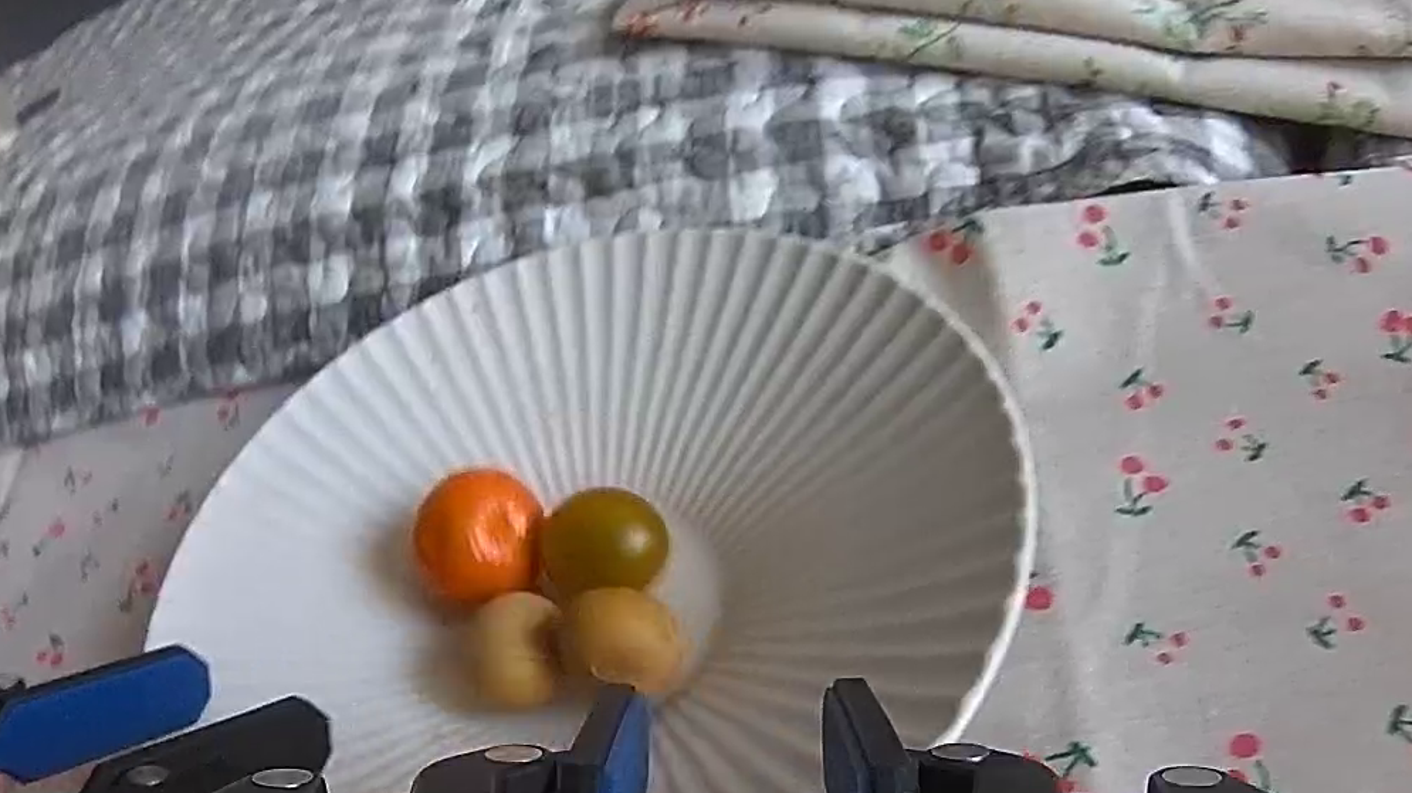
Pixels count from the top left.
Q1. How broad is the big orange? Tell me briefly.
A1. The physical width of the big orange comes out to 0.031 m.

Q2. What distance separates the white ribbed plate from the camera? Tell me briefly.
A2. Measured from the camera, the white ribbed plate is 0.253 m away.

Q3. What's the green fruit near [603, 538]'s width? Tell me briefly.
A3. The estimated width of the green fruit near [603, 538] is 0.031 m.

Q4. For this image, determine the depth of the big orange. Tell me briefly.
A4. The big orange lies at roughly 0.253 m from the camera.

